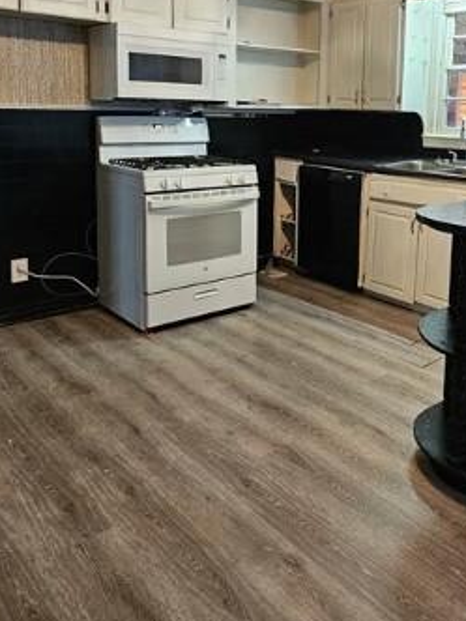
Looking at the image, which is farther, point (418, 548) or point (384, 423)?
point (384, 423)

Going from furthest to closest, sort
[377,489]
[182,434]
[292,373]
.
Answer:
[292,373] > [182,434] > [377,489]

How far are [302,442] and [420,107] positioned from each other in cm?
268

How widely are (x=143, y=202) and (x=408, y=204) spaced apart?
161cm

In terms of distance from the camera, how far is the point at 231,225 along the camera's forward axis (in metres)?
3.71

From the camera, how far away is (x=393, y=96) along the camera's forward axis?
12.6ft

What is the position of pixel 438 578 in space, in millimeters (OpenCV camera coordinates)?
(596, 729, 1811)

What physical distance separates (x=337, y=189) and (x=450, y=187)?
0.95 m

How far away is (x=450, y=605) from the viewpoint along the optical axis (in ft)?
5.67

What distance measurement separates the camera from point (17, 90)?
11.3 feet

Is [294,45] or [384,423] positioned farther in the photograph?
[294,45]

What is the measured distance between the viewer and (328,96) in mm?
4319

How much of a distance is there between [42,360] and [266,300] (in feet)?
4.76

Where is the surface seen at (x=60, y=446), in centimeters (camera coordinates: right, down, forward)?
(-63, 47, 255)

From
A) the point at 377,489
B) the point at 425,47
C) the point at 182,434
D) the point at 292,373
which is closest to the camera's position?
the point at 377,489

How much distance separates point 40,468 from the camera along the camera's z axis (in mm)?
2416

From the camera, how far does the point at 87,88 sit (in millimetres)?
3664

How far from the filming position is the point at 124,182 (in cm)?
351

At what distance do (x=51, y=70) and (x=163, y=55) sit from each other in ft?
2.18

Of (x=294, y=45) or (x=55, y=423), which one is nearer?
(x=55, y=423)

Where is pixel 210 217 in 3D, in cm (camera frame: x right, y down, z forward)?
(-12, -59, 360)

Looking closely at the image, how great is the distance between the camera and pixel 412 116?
13.2 ft

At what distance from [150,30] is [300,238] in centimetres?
188
